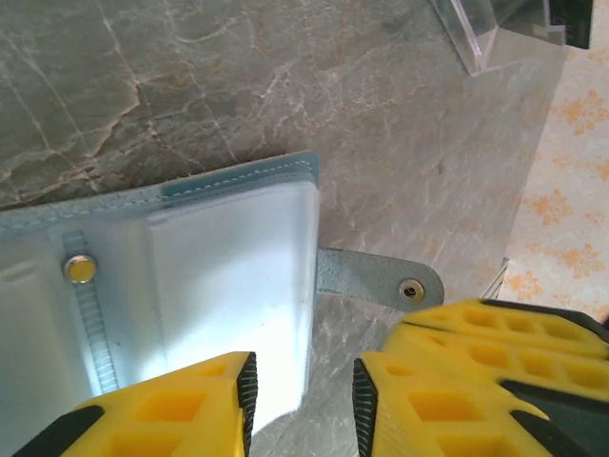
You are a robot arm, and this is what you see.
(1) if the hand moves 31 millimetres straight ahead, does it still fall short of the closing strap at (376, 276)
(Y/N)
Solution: Y
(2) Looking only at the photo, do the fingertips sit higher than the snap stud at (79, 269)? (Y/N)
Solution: N
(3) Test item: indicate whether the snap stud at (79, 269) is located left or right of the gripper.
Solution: left
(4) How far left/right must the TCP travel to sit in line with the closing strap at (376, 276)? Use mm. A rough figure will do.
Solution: right by 27
